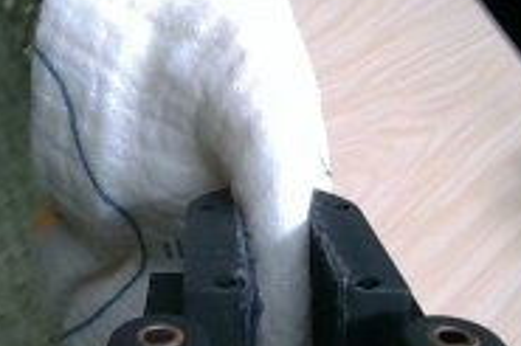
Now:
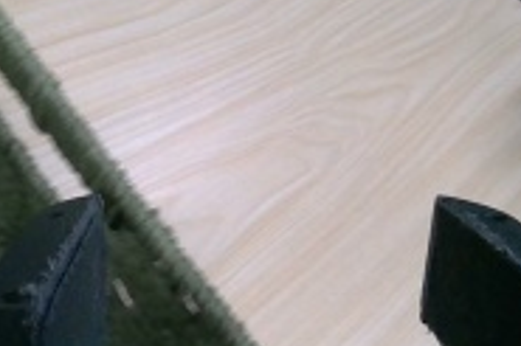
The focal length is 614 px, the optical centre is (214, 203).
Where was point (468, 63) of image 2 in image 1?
[481, 116]
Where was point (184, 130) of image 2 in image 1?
hidden
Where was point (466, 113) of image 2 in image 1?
[477, 161]
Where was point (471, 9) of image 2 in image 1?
[486, 69]
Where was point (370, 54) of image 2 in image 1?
[404, 97]
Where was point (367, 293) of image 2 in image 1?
hidden
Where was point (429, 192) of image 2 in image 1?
[446, 228]
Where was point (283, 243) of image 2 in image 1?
hidden
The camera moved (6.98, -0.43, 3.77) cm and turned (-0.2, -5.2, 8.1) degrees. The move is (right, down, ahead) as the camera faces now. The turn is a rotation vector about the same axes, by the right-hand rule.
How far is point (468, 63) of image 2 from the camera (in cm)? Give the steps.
Same point in image 1: (481, 116)
Lens distortion: small
Without the rotation = (481, 116) rotated by (0.2, 5.2, -8.1) degrees = (534, 67)
Shift in x = 534 - 468 = 66 px
Pixels from centre = 534 - 214 = 320 px
Depth = (focal length * move right - pixels from centre * move ahead) / shift = (614 * 6.98 - 320 * 3.77) / 66 = (4285.72 - 1206.4) / 66 = 3079.32 / 66 = 46.7 cm
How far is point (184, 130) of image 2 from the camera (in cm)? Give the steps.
Same point in image 1: hidden, so can't triangulate
Depth ~ 33.6 cm
